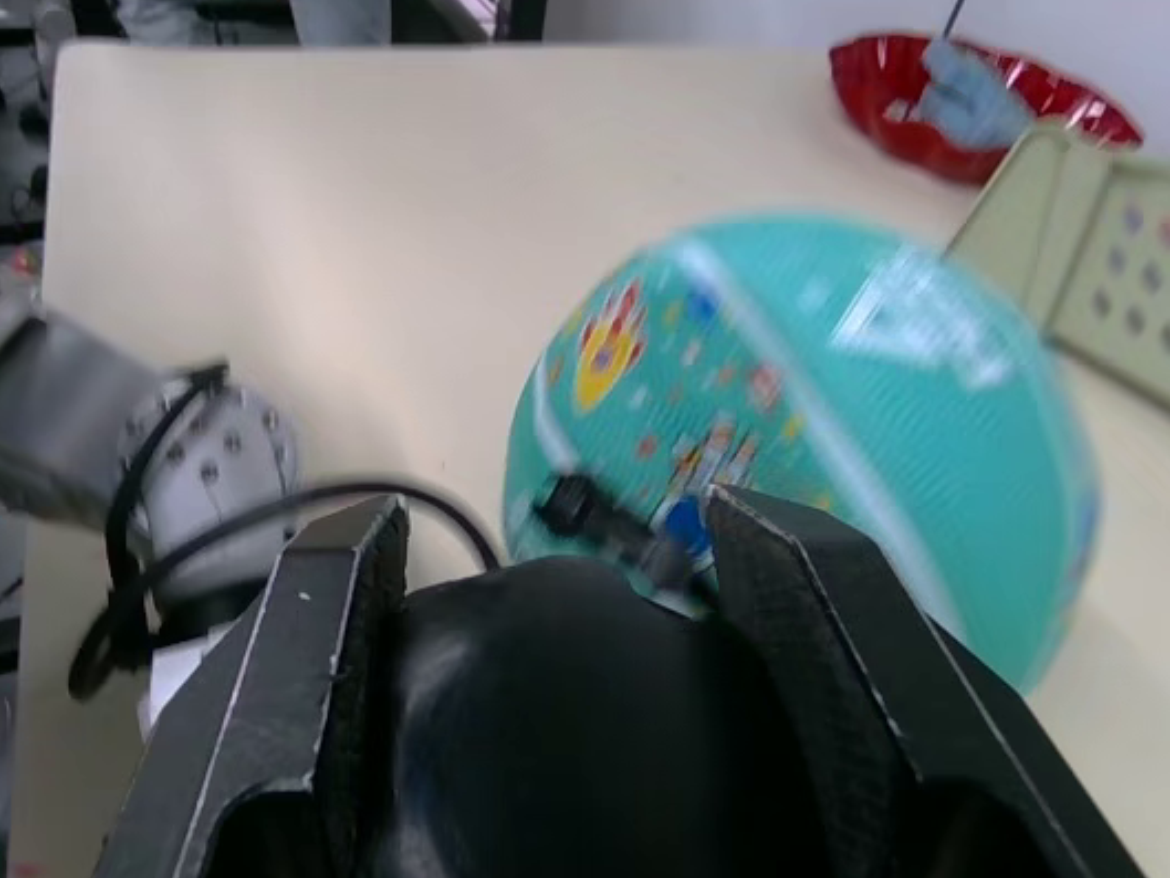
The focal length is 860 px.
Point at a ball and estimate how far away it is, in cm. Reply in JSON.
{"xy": [812, 361], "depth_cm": 19.9}
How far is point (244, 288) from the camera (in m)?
0.47
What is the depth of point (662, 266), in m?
0.24
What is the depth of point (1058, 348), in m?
0.47
